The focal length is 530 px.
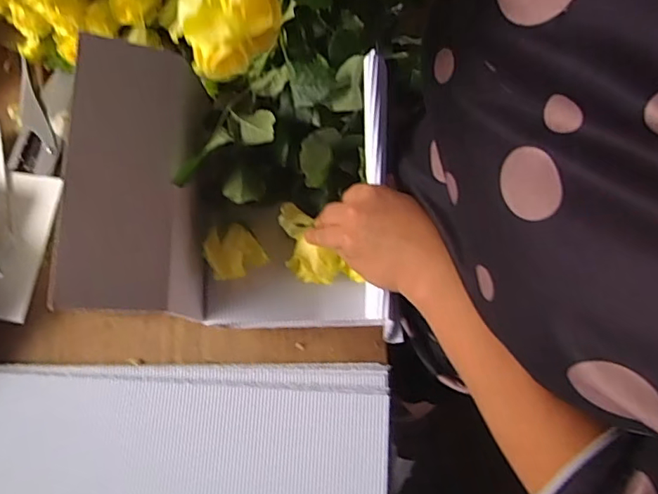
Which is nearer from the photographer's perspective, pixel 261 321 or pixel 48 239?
pixel 261 321

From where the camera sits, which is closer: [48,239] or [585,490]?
[585,490]

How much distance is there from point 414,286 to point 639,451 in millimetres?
148

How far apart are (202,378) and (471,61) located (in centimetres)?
39.3

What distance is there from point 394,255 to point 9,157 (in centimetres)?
47.5

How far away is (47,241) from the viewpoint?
0.569m

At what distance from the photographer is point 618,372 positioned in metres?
0.229

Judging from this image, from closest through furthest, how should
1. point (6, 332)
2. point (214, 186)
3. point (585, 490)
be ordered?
point (585, 490), point (214, 186), point (6, 332)

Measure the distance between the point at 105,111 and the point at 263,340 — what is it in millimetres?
269

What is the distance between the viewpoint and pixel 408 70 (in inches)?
19.54

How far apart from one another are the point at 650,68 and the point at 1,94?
671 millimetres

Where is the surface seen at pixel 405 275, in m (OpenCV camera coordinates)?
(0.050, 0.019, 0.344)

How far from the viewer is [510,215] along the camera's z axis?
0.260 m

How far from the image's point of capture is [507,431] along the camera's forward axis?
315mm

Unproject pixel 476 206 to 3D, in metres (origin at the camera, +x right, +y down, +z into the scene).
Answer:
(0.079, -0.022, 0.281)

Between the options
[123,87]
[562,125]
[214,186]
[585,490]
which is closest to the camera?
[562,125]

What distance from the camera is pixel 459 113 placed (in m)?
0.280

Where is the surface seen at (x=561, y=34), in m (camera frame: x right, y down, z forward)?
(0.102, -0.093, 0.232)

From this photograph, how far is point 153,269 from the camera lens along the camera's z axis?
1.308 feet

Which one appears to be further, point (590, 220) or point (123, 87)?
point (123, 87)

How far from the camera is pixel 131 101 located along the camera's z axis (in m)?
0.412

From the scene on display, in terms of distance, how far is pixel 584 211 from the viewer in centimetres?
22.7

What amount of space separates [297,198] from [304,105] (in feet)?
0.261
